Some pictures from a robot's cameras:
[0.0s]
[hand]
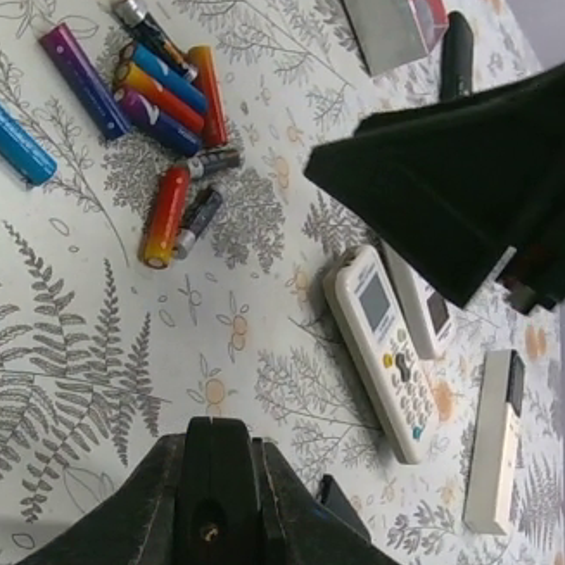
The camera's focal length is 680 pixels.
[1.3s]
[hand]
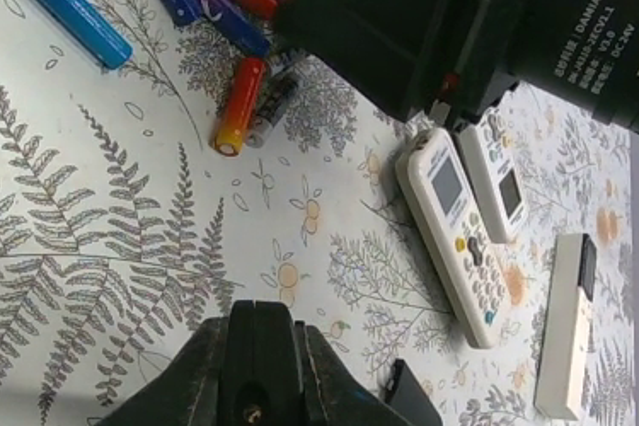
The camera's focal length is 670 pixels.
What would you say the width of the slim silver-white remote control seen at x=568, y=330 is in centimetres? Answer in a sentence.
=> It's about 3.7 centimetres across.
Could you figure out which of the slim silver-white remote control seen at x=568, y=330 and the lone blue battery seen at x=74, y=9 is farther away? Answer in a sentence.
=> The slim silver-white remote control is further away.
